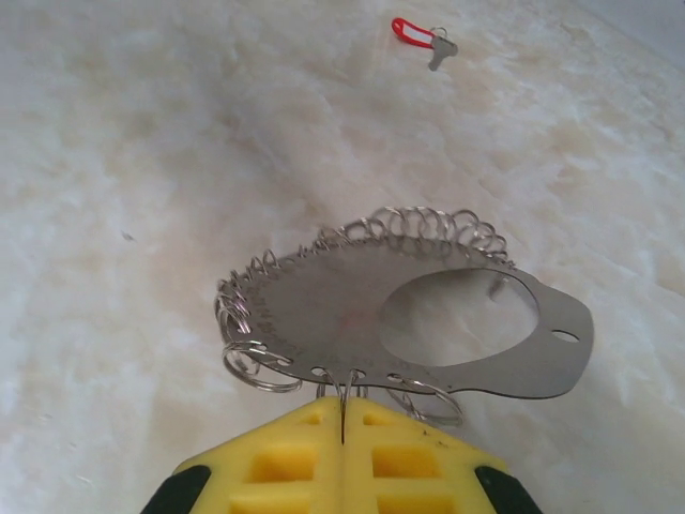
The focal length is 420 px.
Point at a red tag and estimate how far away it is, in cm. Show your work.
Position in the image: (412, 34)
Edge pixels: (392, 25), (430, 42)
Size in the image = √((430 - 392)² + (42 - 25)²) = 42 px
Real size ≈ 3.9 cm
Distance = focal length × real size / size in the image = 420 × 3.9 / 42 = 39.0 cm
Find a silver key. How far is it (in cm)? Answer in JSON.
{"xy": [443, 47], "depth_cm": 37.9}
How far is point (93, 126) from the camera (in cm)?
26.7
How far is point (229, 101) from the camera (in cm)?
29.9
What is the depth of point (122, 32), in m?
0.329
